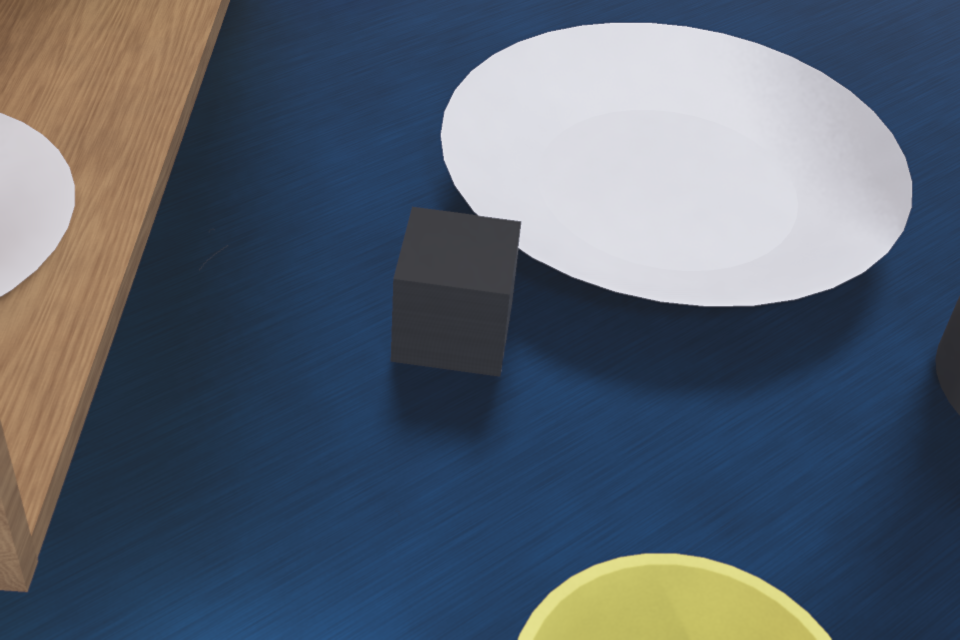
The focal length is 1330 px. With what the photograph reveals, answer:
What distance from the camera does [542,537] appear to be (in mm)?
433

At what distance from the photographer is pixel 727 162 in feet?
1.915

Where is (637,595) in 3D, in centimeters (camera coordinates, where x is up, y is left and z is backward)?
(-6.5, -3.7, -31.5)

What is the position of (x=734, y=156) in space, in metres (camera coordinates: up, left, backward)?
(0.072, -0.113, -0.587)

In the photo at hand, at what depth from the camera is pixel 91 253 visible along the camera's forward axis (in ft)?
1.642

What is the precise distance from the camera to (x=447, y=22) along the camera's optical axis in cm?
66.0

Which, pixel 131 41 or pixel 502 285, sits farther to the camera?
pixel 131 41

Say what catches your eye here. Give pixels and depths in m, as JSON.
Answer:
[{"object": "plate", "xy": [677, 164], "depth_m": 0.580}]

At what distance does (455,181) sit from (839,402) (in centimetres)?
17.0

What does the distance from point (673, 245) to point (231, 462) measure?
203mm

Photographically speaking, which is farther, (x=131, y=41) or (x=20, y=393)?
(x=131, y=41)

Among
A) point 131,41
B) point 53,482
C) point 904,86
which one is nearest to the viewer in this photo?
point 53,482

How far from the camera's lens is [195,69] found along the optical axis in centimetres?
59.4

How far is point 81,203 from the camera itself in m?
0.521

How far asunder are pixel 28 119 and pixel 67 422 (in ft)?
0.579

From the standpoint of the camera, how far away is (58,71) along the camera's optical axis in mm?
586

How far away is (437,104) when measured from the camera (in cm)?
60.8

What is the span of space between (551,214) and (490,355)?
0.094 metres
